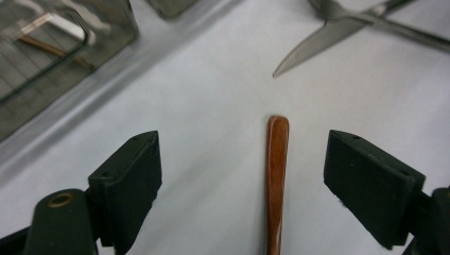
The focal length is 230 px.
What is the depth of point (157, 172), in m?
0.095
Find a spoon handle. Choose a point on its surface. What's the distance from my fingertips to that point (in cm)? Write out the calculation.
Where the fingertips would meet: pixel (244, 142), depth ≈ 11.4 cm
Spoon handle: pixel (278, 123), depth ≈ 16.8 cm
Forward = object depth − fingertip depth = 16.8 − 11.4 = 5.4 cm
Right of the fingertips ≈ 3.0 cm
Down from the fingertips ≈ -1.0 cm
Total distance = √(forward² + right² + down²) = √(5.4² + 3.0² + (-1.0)²) = 6.3 cm
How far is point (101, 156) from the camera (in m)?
0.154
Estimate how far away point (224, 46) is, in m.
0.183
